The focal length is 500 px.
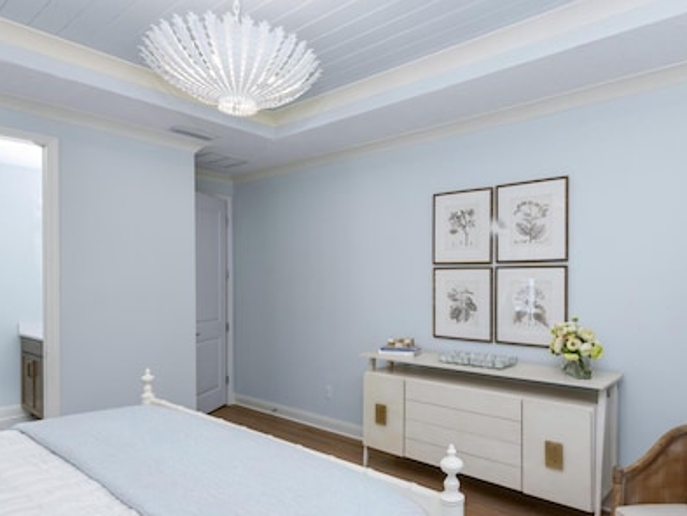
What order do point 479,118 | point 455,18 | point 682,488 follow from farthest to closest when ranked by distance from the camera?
1. point 479,118
2. point 455,18
3. point 682,488

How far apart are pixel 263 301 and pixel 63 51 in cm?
274

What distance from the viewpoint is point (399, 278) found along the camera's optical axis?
394cm

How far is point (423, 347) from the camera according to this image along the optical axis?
3.74 metres

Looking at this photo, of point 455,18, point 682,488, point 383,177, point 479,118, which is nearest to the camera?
point 682,488

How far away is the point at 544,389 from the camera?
2.81 metres

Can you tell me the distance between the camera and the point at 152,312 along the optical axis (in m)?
3.98

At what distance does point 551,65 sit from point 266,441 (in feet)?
7.61

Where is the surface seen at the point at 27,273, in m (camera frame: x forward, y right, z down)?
(5.30, -3.07, 0.18)

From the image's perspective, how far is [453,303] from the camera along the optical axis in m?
3.55

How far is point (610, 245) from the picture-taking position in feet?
9.09

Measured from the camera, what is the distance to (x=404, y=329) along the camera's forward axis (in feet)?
12.7

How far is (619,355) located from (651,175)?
104cm

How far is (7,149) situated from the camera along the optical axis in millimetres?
4679

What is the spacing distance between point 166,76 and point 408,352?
2.23 metres

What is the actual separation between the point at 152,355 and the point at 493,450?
104 inches

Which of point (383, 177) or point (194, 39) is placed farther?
point (383, 177)

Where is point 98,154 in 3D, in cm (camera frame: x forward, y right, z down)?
(377, -168, -71)

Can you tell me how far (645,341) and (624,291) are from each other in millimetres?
308

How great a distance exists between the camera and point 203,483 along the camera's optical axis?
5.54ft

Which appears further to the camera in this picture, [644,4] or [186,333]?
[186,333]

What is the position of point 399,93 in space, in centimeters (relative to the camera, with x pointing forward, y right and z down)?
(317, 37, -103)

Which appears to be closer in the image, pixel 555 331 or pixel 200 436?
pixel 200 436
